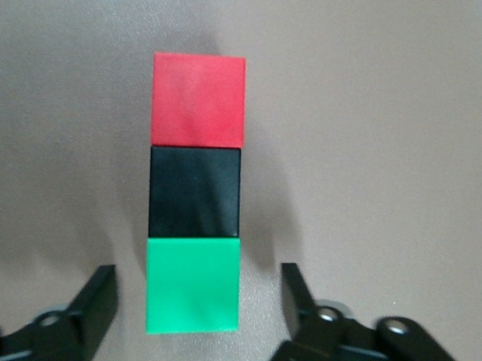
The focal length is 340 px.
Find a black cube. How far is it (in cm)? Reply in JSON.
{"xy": [194, 191], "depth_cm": 12.3}
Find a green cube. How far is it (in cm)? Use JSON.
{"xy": [194, 286], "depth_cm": 12.0}
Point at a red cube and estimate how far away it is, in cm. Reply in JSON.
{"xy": [199, 99], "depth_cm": 12.4}
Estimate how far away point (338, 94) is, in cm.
17.4
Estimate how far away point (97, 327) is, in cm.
12.9
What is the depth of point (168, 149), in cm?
12.2
